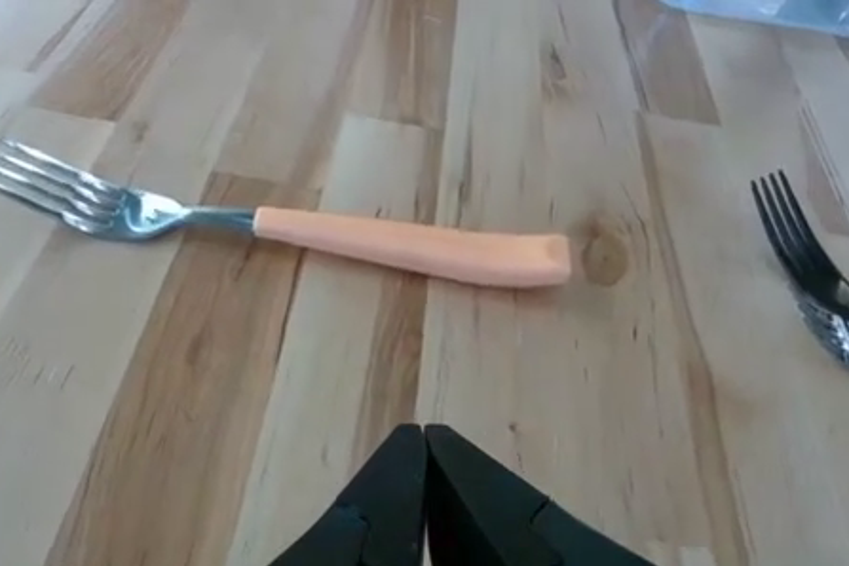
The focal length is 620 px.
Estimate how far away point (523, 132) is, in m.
0.273
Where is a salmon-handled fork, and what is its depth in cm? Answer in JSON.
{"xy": [114, 211], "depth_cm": 22.0}
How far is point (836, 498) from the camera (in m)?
0.187
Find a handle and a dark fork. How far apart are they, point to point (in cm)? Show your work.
Handle: pixel (490, 259), depth ≈ 21.5 cm
Dark fork: pixel (819, 283), depth ≈ 23.5 cm
Gap in the image plane ≈ 13.1 cm
Depth gap = 23.5 - 21.5 = 2.0 cm
Total distance = sqrt(gap in the image plane^2 + depth gap^2) = sqrt(13.1^2 + 2.0^2) = 13.3 cm
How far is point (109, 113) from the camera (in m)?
0.252
